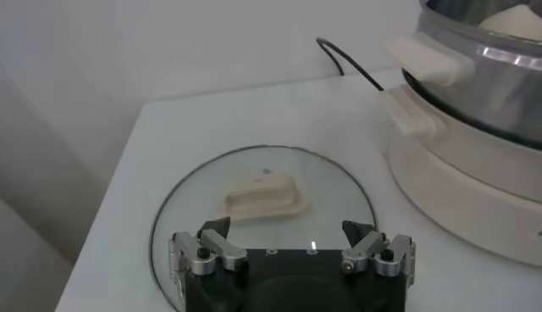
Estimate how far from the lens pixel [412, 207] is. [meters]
0.359 meters
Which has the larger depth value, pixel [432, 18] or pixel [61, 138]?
pixel [61, 138]
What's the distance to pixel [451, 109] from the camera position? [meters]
0.267 meters
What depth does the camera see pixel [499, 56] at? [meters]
0.222 meters
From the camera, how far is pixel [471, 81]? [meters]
0.241 meters
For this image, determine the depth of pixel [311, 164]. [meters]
0.423 meters
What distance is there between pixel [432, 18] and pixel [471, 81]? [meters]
0.078 meters
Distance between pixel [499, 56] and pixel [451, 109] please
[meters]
0.058 meters
